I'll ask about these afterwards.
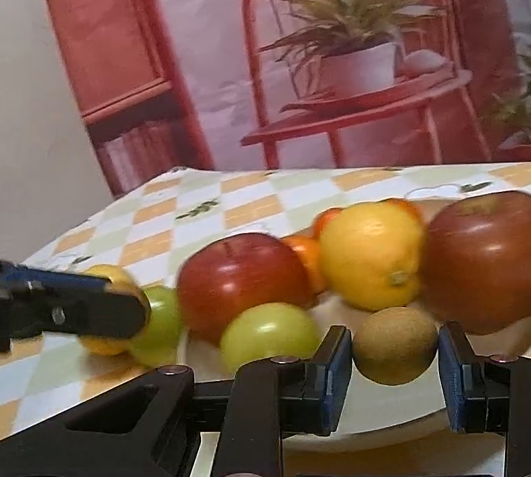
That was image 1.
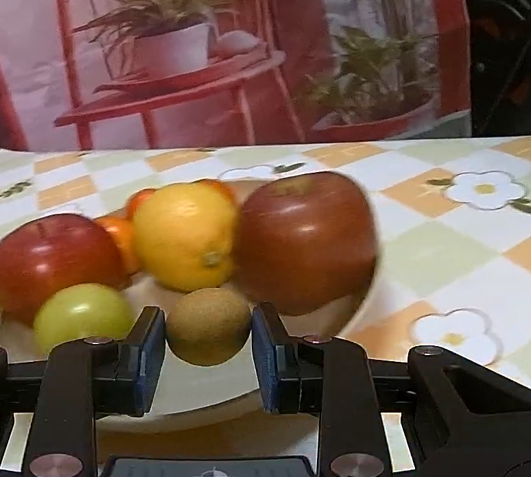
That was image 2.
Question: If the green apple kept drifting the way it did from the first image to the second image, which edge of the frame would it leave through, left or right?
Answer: Left.

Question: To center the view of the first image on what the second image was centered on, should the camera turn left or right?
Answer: Right.

